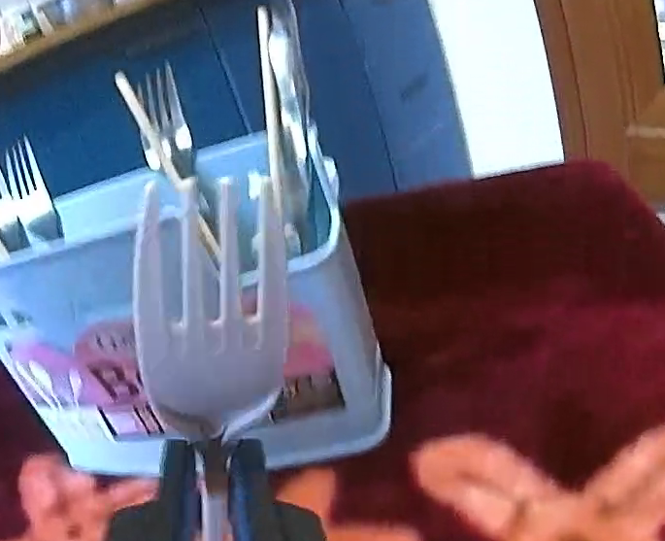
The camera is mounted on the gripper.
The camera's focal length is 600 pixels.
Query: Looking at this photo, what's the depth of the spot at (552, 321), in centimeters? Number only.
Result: 32.2
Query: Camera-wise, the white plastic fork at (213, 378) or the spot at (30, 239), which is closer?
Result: white plastic fork at (213, 378)
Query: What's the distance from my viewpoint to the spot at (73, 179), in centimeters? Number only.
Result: 77.2
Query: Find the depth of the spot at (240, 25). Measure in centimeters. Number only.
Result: 98.4
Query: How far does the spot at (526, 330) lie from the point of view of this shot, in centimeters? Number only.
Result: 32.2
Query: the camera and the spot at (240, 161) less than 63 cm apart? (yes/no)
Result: Yes
